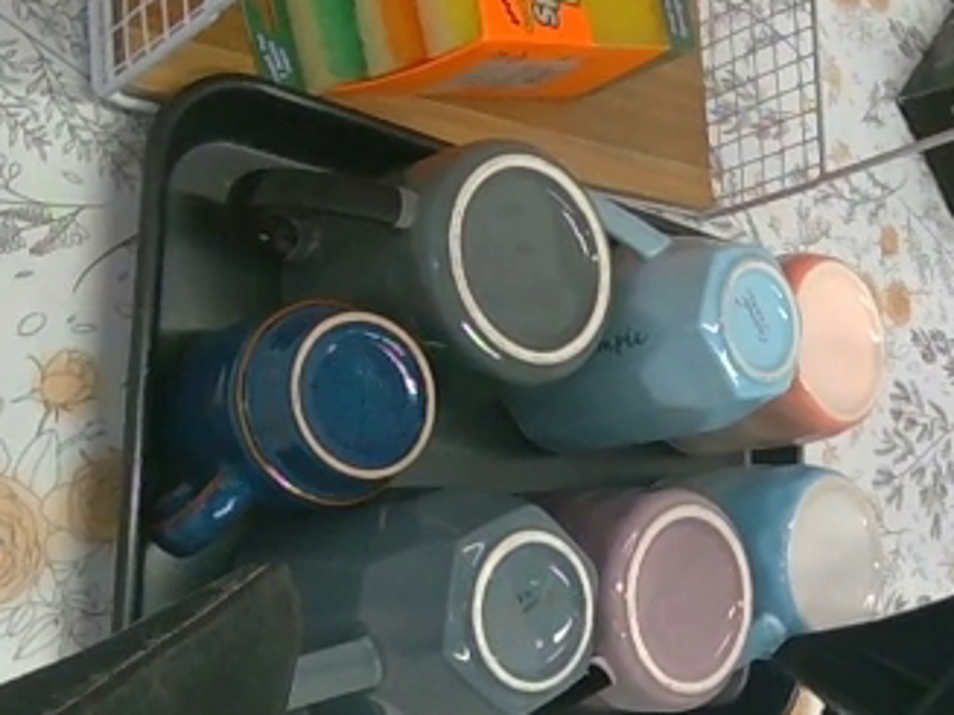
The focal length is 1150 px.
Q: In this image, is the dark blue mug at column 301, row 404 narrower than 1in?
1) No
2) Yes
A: 1
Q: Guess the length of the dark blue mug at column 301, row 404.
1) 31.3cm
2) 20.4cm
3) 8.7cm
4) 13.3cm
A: 3
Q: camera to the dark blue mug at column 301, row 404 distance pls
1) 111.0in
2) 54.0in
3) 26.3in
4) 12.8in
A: 4
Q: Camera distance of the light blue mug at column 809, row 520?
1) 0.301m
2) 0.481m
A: 2
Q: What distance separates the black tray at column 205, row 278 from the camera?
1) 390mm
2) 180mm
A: 1
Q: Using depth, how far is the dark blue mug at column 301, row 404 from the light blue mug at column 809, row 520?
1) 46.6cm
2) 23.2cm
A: 2
